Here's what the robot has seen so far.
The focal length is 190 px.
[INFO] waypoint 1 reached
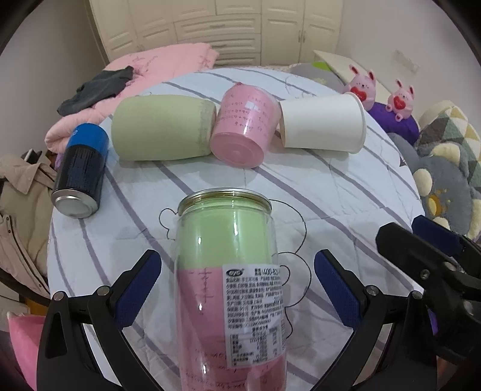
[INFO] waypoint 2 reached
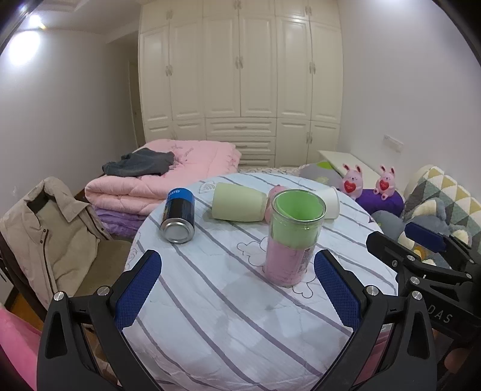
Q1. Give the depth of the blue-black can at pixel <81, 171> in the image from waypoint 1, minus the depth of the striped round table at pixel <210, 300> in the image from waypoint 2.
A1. -3.2 inches

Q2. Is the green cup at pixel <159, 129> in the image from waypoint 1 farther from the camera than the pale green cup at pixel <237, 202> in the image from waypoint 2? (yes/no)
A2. No

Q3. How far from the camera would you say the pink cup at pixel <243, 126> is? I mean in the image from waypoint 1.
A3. 6.0 inches

